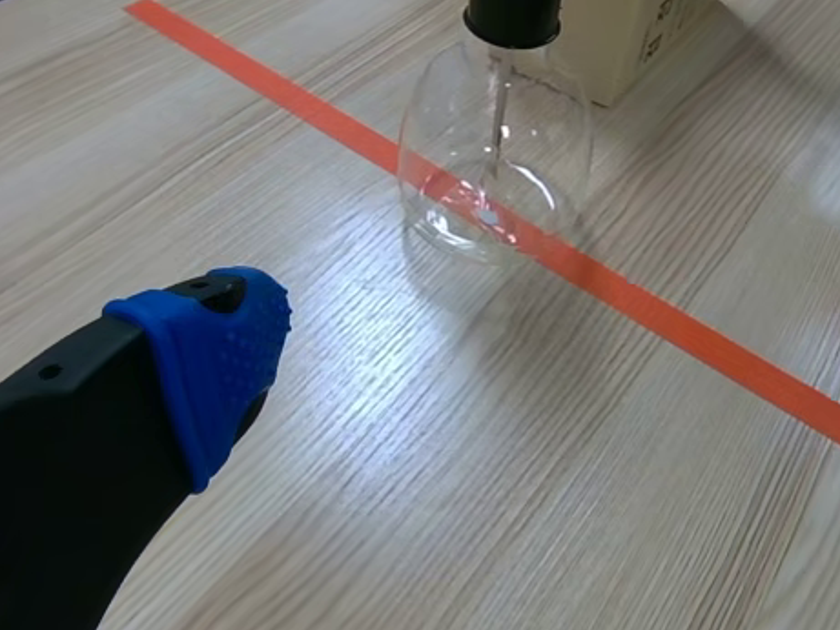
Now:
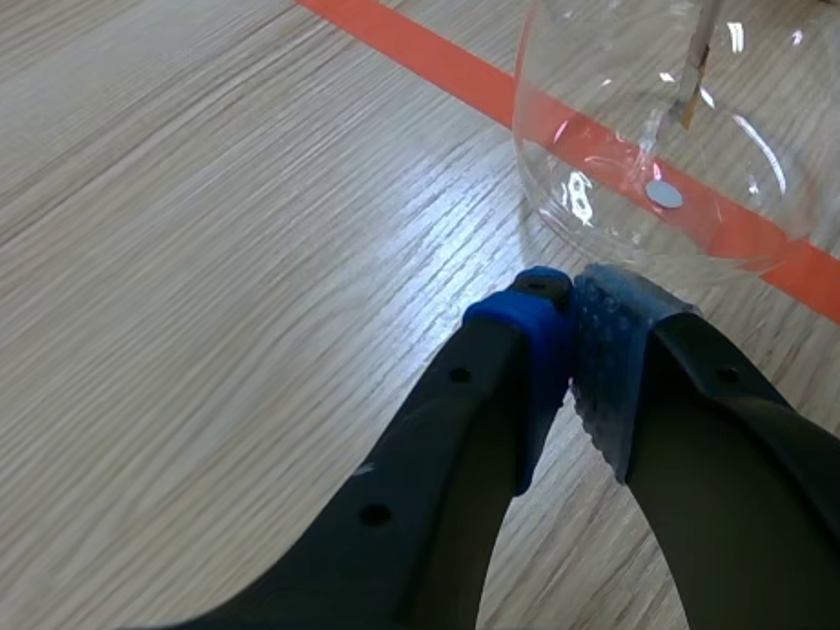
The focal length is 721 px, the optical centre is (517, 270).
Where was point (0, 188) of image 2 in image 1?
[76, 206]
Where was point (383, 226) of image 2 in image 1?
[321, 232]
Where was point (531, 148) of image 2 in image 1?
[409, 190]
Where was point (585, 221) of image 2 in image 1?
[441, 231]
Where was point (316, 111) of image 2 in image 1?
[278, 165]
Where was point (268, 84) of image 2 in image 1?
[247, 147]
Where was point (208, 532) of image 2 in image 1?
hidden
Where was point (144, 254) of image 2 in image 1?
[174, 245]
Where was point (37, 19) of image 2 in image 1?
[86, 99]
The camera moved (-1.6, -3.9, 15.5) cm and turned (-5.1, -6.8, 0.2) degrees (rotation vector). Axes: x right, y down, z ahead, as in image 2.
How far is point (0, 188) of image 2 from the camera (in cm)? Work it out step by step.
Match in image 1: (76, 206)
Lens distortion: small
Without the rotation = (76, 206) rotated by (5.1, 6.8, -0.2) degrees = (182, 148)
Shift in x = 182 - 0 = 182 px
Pixels from centre = 182 - 517 = -335 px
Depth = (focal length * move right - pixels from centre * move ahead) / shift = (721 * (-1.6) - (-335) * 15.5) / 182 = (-1153.6 - (-5192.5)) / 182 = 4038.9 / 182 = 22.2 cm
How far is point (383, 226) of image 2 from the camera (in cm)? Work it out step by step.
Match in image 1: (321, 232)
Lens distortion: small
Without the rotation = (321, 232) rotated by (5.1, 6.8, -0.2) degrees = (409, 169)
Shift in y = 169 - 226 = -57 px
Pixels from centre = 169 - 270 = -101 px
Depth = (focal length * move down - pixels from centre * move ahead) / shift = (721 * (-3.9) - (-101) * 15.5) / (-57) = (-2811.9 - (-1565.5)) / (-57) = -1246.4 / (-57) = 21.9 cm
